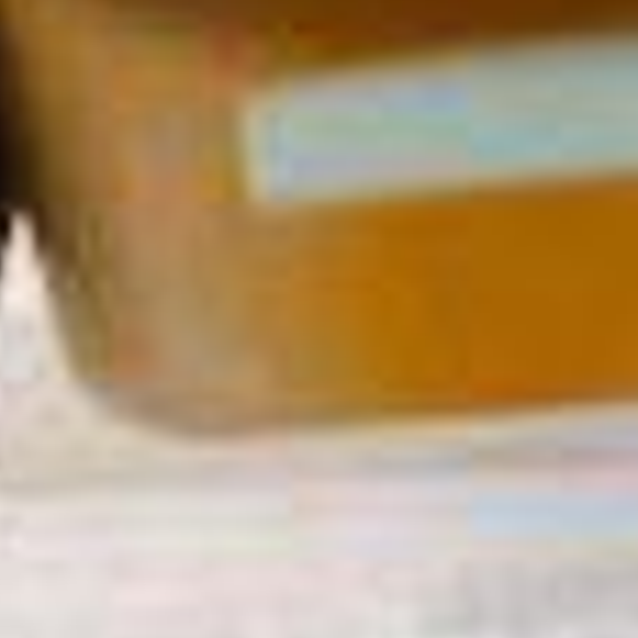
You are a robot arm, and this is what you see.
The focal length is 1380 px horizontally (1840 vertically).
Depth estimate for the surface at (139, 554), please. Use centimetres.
52.9 centimetres
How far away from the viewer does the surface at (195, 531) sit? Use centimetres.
52.2 centimetres
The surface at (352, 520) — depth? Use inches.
20.4 inches
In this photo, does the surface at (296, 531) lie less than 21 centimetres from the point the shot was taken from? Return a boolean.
false
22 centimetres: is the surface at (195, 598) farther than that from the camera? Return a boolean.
true
